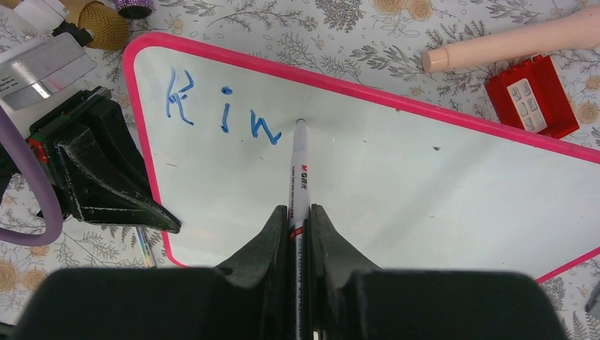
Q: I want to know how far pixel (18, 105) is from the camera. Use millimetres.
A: Somewhere near 183 millimetres.
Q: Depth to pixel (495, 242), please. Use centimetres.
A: Close to 25.1 centimetres.
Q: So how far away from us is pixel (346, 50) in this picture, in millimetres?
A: Looks like 382 millimetres.
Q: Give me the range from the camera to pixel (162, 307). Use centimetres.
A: 3.1 centimetres, roughly.
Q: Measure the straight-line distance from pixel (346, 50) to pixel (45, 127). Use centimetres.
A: approx 30.8 centimetres
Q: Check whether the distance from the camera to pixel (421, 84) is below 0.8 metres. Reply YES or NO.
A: YES
